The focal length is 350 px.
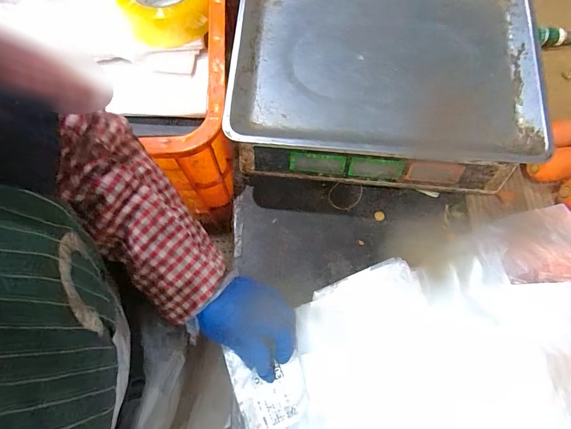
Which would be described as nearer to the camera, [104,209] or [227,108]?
[104,209]

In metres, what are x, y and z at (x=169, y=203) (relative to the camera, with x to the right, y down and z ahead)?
(-0.112, -0.010, 0.339)

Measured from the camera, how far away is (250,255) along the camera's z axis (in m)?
0.43

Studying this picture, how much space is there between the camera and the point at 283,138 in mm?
364

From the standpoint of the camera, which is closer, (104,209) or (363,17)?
(104,209)

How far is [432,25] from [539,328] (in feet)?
1.15

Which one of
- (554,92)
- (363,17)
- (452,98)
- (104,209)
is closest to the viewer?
(104,209)

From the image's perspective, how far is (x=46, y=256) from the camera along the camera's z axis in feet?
0.56

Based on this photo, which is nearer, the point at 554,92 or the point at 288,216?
the point at 288,216

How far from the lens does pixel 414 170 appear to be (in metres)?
0.41

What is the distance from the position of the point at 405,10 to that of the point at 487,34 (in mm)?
97

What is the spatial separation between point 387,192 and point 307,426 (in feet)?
0.94

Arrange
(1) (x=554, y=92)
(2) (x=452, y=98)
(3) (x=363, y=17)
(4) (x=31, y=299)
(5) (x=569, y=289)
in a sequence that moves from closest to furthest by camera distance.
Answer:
1. (4) (x=31, y=299)
2. (5) (x=569, y=289)
3. (2) (x=452, y=98)
4. (3) (x=363, y=17)
5. (1) (x=554, y=92)

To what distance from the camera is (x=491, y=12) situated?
0.42m

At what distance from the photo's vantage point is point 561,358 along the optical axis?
1.062 feet

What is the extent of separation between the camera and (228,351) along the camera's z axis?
387 mm

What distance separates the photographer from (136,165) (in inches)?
12.49

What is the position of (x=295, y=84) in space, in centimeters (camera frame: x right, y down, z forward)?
(1.1, -14.6, 40.0)

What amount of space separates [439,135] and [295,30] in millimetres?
206

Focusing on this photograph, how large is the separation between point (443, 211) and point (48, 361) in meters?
0.43

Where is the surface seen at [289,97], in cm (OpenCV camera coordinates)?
(0.4, -12.9, 39.4)

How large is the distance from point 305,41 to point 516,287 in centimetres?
34.9

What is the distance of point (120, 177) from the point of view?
0.30 m
